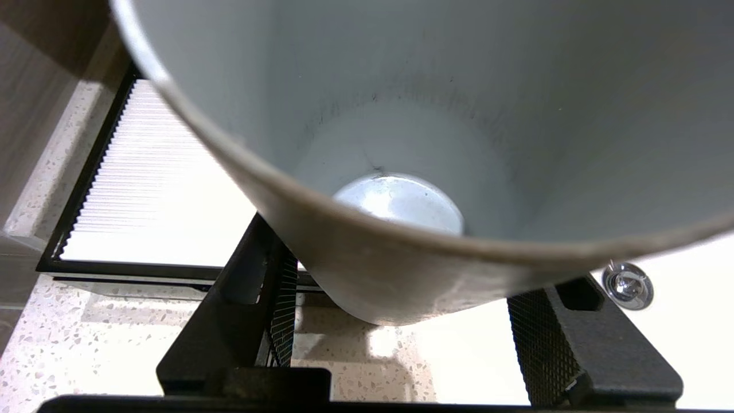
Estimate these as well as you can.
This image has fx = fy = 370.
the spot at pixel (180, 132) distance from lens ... 0.255 meters
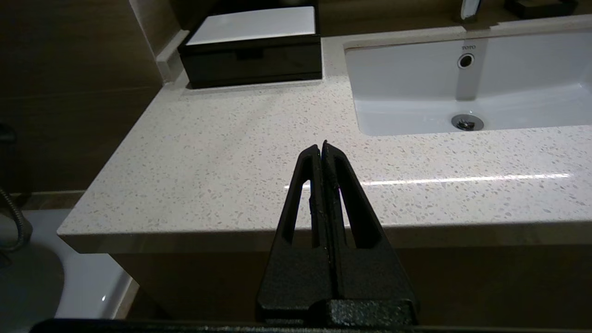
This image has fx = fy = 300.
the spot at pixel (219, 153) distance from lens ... 0.366 meters
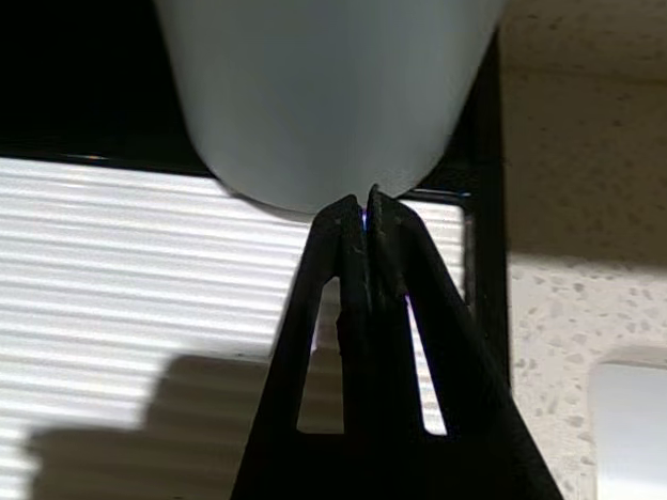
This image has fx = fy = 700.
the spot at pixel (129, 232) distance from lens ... 0.141 meters
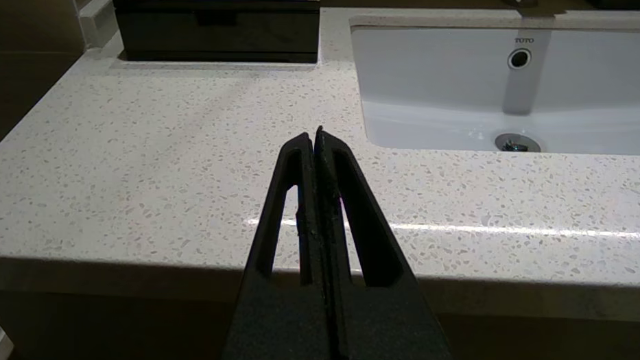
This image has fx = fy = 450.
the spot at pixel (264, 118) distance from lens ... 0.402 meters
